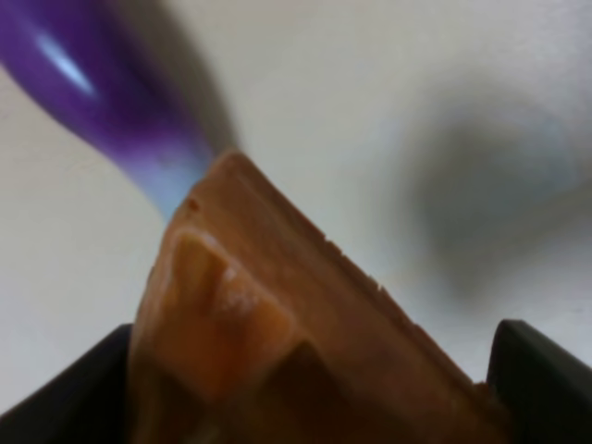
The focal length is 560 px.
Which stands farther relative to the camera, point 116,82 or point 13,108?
point 13,108

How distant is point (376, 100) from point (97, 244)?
145mm

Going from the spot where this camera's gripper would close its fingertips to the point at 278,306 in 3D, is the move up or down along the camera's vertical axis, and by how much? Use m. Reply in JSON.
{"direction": "up", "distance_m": 0.018}

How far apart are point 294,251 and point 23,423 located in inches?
1.85

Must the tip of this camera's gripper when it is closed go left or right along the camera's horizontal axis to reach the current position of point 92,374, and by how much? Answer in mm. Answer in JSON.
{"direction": "left", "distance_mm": 39}

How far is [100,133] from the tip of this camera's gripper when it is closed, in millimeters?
138

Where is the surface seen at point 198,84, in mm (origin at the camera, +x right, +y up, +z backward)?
(-45, 61, -245)

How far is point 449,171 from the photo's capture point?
0.819ft

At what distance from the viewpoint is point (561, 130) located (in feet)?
0.796

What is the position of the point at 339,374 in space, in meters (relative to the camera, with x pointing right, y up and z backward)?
(0.006, -0.022, -0.082)

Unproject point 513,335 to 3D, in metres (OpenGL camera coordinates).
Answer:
(0.042, -0.022, -0.111)

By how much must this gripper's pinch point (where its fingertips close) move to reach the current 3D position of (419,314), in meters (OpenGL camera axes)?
(0.053, -0.012, -0.143)

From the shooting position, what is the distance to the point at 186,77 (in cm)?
24.4

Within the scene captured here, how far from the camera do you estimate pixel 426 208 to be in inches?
10.02

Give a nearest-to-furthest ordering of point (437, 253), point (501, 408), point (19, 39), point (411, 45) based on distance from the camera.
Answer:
1. point (501, 408)
2. point (19, 39)
3. point (411, 45)
4. point (437, 253)

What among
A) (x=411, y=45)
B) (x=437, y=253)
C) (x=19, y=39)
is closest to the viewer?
(x=19, y=39)

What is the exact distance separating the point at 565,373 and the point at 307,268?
48 millimetres

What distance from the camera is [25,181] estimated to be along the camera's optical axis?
0.855ft

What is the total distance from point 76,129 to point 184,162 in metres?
0.042

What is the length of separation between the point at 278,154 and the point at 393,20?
0.074 meters

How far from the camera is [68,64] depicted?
0.204 metres

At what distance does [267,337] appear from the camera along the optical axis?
83mm

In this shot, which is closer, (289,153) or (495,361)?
(495,361)

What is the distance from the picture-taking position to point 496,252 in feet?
0.845

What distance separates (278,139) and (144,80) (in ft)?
0.210

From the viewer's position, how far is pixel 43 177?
0.260m
